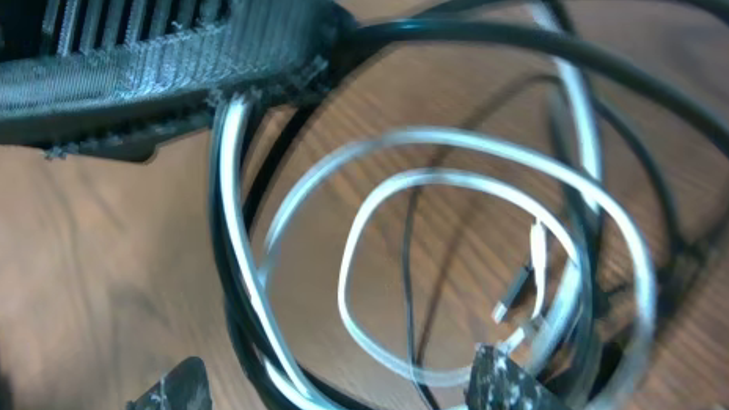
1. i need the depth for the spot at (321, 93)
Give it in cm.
9.2 cm
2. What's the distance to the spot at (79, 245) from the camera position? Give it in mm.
548 mm
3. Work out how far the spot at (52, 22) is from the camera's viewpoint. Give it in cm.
9.2 cm
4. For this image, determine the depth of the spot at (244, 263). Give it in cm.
9.3 cm
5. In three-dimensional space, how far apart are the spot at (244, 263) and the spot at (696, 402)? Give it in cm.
27.7 cm
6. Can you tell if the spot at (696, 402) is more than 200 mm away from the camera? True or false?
True
